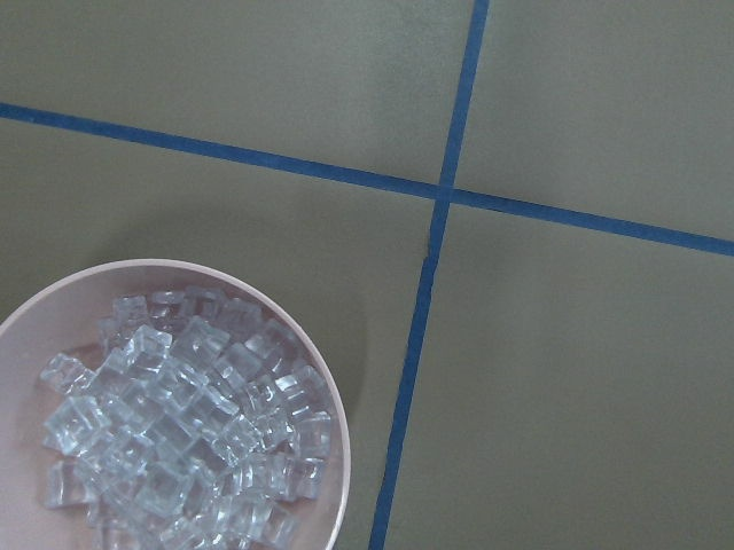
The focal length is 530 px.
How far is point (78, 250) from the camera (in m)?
0.362
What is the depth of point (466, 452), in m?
0.355
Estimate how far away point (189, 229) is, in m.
0.362
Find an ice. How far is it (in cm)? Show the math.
Pixel: (64, 372)
Opposite edges: (50, 362), (84, 388)
Size in the image = sqrt((84 - 50)^2 + (388 - 362)^2) = 43 px
True size ≈ 2.6 cm
Distance from the camera = focal length * true size / size in the image = 530 * 2.6 / 43 = 32.0 cm
